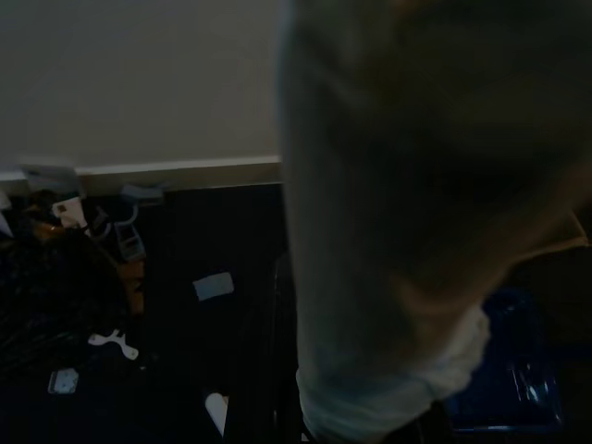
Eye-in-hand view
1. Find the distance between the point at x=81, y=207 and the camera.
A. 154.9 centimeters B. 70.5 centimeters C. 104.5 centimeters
B
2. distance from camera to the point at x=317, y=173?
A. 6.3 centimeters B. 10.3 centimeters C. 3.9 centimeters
A
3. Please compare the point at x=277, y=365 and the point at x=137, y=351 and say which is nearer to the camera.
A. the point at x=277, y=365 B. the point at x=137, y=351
A
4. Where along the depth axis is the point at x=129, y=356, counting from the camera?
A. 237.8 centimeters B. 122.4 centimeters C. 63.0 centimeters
C
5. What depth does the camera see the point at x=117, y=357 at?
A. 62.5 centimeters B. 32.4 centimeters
A
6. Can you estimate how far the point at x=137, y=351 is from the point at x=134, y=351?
0.5 centimeters
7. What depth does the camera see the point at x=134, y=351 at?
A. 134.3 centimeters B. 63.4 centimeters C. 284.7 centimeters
B
